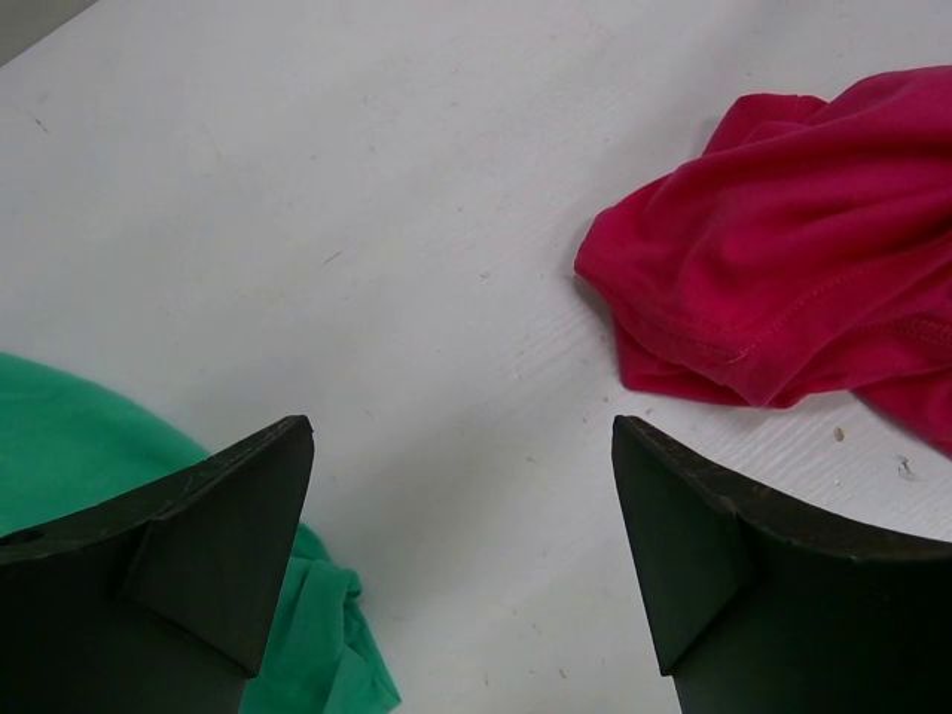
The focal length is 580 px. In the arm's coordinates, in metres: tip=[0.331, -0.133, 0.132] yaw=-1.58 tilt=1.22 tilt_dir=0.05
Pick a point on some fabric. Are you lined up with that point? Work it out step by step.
Fabric: pixel (775, 274)
Where the gripper would land if lowered vertically: (511, 485)
Gap right in the picture ≈ 0.108 m
Gap up in the picture ≈ 0.070 m
Picture right, in the arm's axes = (cos(yaw), sin(yaw)) = (cos(-1.58), sin(-1.58)) = (-0.009, -1.000)
Picture up, in the arm's axes = (-sin(yaw), cos(yaw)) = (1.000, -0.009)
Move = gap right × picture right + gap up × picture up = 0.108 × (-0.009, -1.000) + 0.070 × (1.000, -0.009) = (0.069, -0.109) m
Goal = tip + move = (0.331, -0.133) + (0.069, -0.109) = (0.400, -0.242) m
Distance to move = √(0.069² + (-0.109)²) = 0.129 m
Lined up (within 0.02 m)? 0.129 ≥ 0.02, so no
